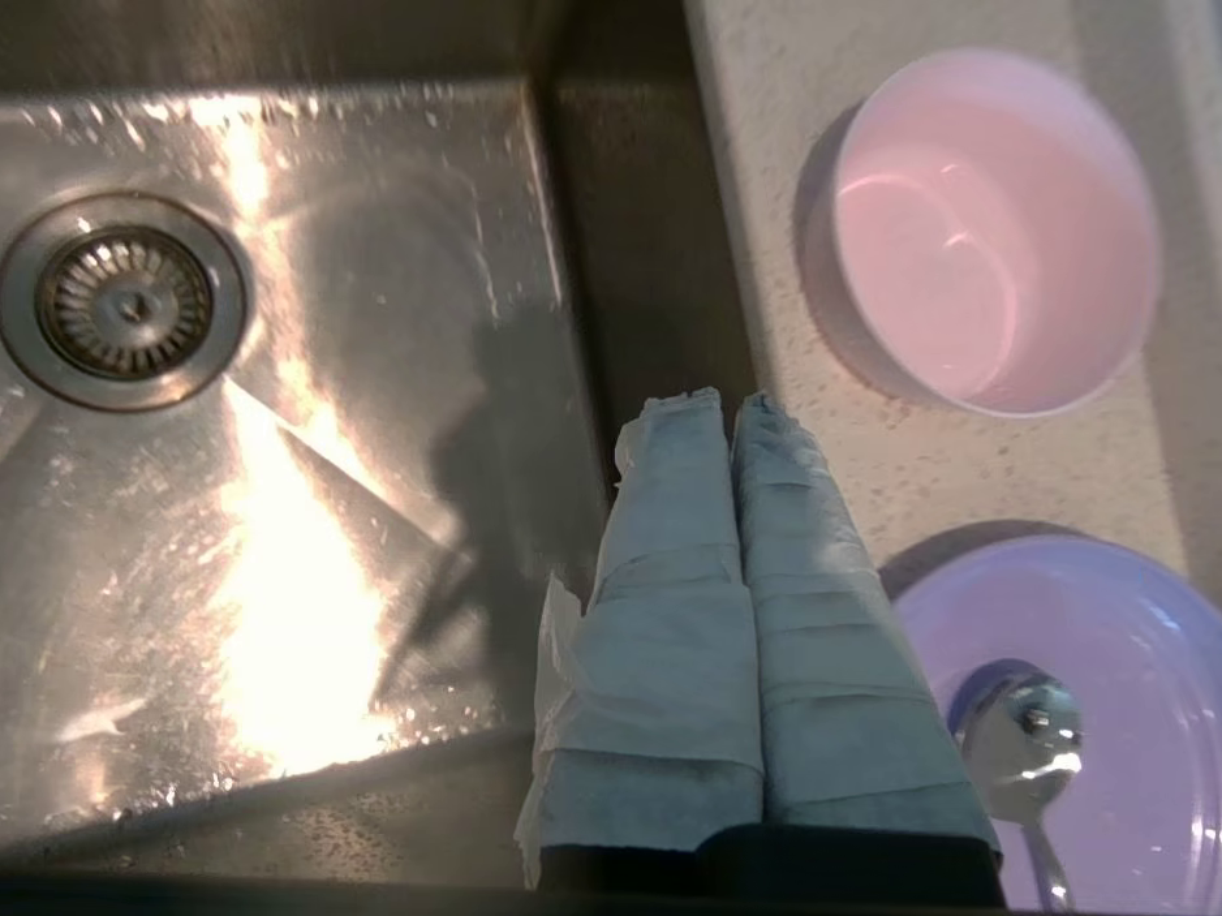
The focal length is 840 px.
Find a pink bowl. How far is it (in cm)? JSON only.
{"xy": [985, 236], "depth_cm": 31.9}
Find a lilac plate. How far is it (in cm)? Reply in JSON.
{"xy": [1158, 730], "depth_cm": 30.2}
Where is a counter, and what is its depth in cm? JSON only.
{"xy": [926, 471], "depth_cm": 30.5}
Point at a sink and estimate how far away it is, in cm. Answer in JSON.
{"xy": [194, 547], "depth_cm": 44.3}
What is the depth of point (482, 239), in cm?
50.0
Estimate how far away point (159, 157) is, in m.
0.456
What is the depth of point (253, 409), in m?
0.458
